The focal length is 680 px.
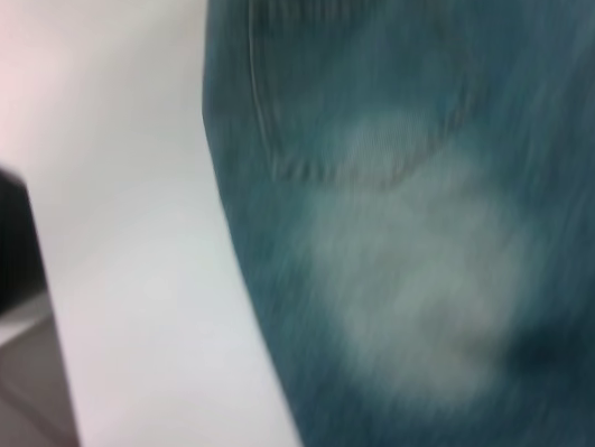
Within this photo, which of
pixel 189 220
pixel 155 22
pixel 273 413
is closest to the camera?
pixel 273 413

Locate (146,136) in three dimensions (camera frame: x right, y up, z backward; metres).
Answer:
(-0.102, 0.059, -0.467)

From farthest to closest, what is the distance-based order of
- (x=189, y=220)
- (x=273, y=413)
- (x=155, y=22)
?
1. (x=155, y=22)
2. (x=189, y=220)
3. (x=273, y=413)

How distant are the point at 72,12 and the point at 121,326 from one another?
320 millimetres

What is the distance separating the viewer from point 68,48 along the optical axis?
0.556 metres

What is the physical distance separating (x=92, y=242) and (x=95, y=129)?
10.0 centimetres

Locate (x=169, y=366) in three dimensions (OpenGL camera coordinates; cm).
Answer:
(-6.7, -7.5, -35.7)

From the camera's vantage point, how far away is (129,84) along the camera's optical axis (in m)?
0.505

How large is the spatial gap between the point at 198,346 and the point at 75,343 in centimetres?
7.9

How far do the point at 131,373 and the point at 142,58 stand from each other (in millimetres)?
254

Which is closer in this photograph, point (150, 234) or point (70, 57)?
point (150, 234)

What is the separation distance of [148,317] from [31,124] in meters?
0.218

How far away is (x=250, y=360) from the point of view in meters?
0.345

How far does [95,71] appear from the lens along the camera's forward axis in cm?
52.8

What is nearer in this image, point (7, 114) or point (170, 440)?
point (170, 440)

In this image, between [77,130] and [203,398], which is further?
[77,130]

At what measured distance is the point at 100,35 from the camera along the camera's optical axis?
55.1cm

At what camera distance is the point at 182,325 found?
0.369 m

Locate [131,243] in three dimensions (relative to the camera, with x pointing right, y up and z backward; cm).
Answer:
(-10.0, -1.2, -41.6)

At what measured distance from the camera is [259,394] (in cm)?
33.1

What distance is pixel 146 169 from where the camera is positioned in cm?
44.8

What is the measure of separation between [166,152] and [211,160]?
1.41 inches

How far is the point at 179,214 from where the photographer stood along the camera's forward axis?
417 mm
